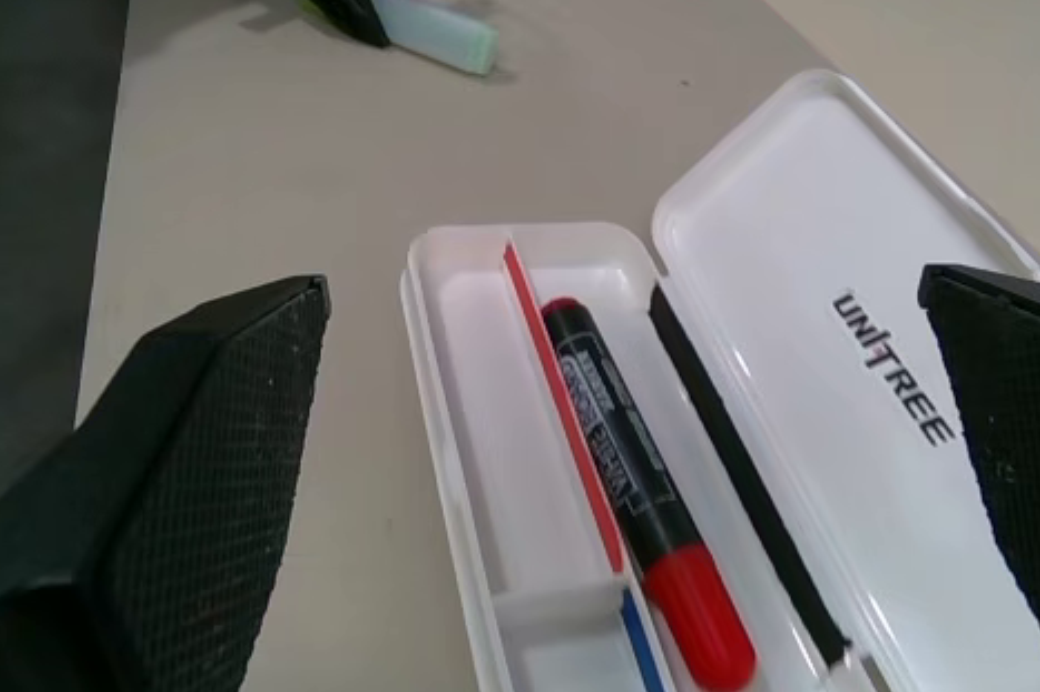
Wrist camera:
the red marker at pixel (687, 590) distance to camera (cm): 21
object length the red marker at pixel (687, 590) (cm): 12
